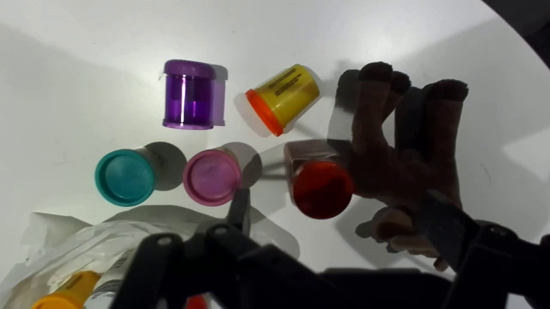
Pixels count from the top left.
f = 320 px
1. distance camera the red-lidded jar at (322, 189)
(Unit: cm) Round it.
Its depth is about 23 centimetres.
2. From the camera, how far is the purple jar at (189, 96) in cm? Round it.
Roughly 27 centimetres from the viewpoint.
3. Point (475, 94) is it farther from camera than the pink-lidded tub at (213, 177)? Yes or no?
Yes
4. For point (415, 124) and point (364, 152), whose distance to the camera is larger?
I think point (415, 124).
5. is the yellow tub at (291, 94) more distant from the lens than point (432, 231)
Yes or no?
Yes
6. Give the depth of point (481, 53) relative to the camera. (Unit: cm) Round it.
I'd say 32 centimetres.
